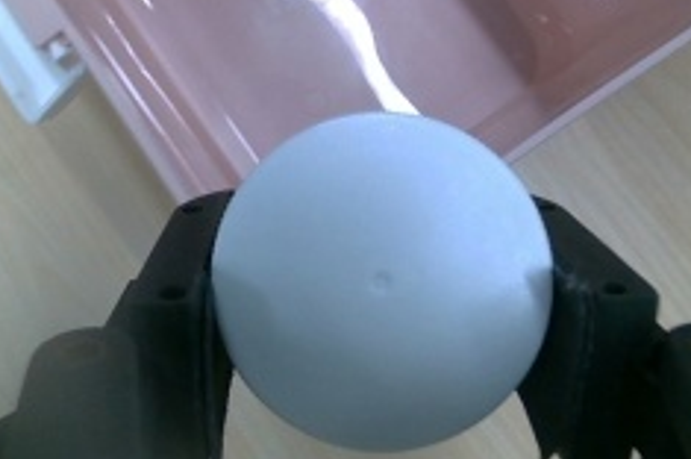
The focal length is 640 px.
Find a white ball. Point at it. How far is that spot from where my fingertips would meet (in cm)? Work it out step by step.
Where the fingertips would meet: pixel (355, 239), depth ≈ 11.2 cm
White ball: pixel (380, 266), depth ≈ 8.0 cm
Forward = object depth - fingertip depth = 8.0 - 11.2 = -3.2 cm
Right of the fingertips ≈ 0.1 cm
Down from the fingertips ≈ 0.1 cm
Total distance = sqrt(forward^2 + right^2 + down^2) = sqrt((-3.2)^2 + 0.1^2 + 0.1^2) = 3.2 cm
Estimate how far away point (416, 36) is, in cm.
28.4
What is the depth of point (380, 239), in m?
0.081
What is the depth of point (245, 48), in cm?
28.5
